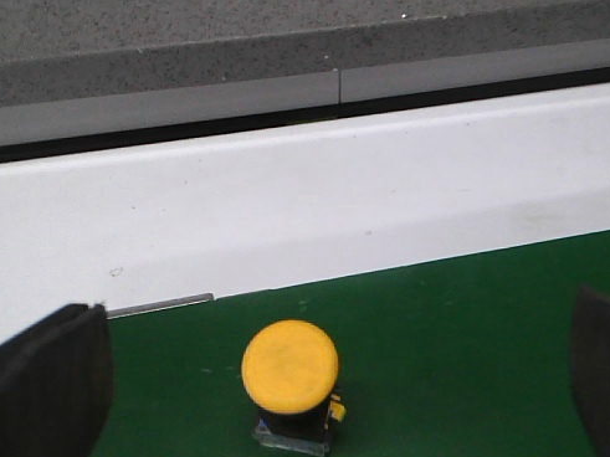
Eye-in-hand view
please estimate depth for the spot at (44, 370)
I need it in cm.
approximately 8.0 cm
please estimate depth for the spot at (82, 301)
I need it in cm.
approximately 42.7 cm
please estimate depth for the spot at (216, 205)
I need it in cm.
approximately 46.5 cm
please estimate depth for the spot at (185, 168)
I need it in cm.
approximately 48.8 cm
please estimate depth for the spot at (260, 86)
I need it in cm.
approximately 47.9 cm
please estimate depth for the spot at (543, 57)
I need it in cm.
approximately 49.3 cm
